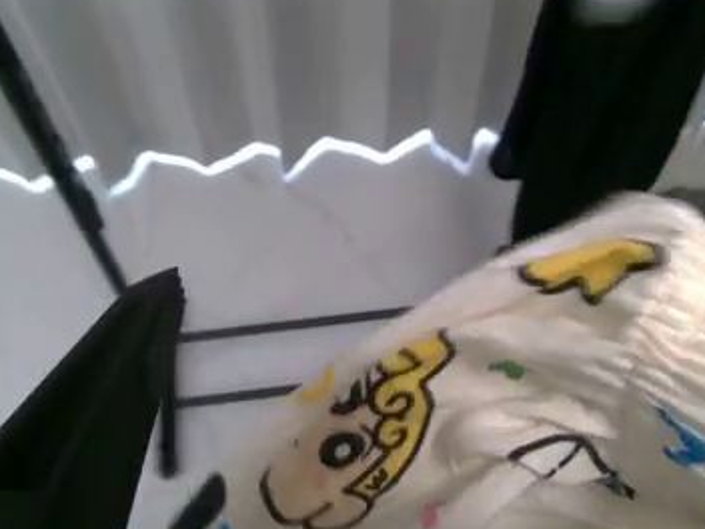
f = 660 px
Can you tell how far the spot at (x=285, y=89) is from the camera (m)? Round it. 1.5 metres
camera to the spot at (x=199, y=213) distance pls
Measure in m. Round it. 1.5 metres
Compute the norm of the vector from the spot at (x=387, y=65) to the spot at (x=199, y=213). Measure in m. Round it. 0.5 metres
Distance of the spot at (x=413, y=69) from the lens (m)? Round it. 1.5 metres
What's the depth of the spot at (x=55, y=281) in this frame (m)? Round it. 1.4 metres
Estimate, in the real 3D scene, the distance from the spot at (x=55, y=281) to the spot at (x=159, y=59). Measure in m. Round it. 0.5 metres
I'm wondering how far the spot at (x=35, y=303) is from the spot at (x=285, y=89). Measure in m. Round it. 0.7 metres
